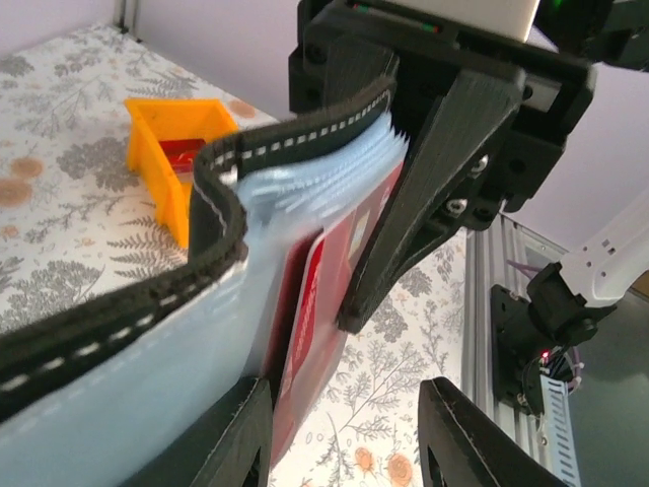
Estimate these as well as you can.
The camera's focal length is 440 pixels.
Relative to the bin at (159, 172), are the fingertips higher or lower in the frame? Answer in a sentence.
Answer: In the frame, the fingertips appear lower than the bin at (159, 172).
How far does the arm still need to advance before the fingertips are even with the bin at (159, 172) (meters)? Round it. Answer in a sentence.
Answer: Only counting the approach direction, the bin at (159, 172) is forward of the fingertip plane by 0.38 meters.
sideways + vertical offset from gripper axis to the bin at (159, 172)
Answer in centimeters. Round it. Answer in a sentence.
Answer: To line the gripper up with the bin at (159, 172) in its own frame, it should move 20 centimeters to the left and 6 centimeters down.
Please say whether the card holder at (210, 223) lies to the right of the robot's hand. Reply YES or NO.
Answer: NO.
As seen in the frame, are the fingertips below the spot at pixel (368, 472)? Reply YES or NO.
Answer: NO.
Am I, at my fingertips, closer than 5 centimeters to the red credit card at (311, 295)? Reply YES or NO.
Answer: YES.
